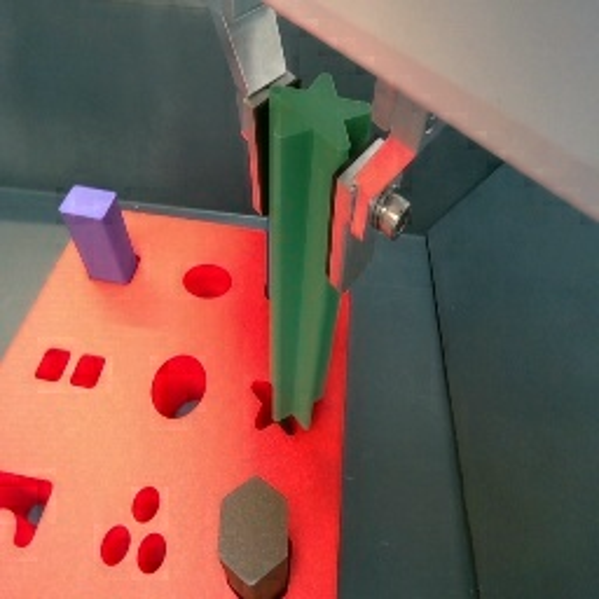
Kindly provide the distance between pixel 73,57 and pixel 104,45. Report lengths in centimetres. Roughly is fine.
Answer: Approximately 3 cm.
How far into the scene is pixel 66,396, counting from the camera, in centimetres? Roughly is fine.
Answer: Approximately 23 cm.
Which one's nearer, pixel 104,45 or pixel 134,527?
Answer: Pixel 134,527.
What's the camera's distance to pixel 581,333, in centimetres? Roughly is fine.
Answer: Approximately 23 cm.
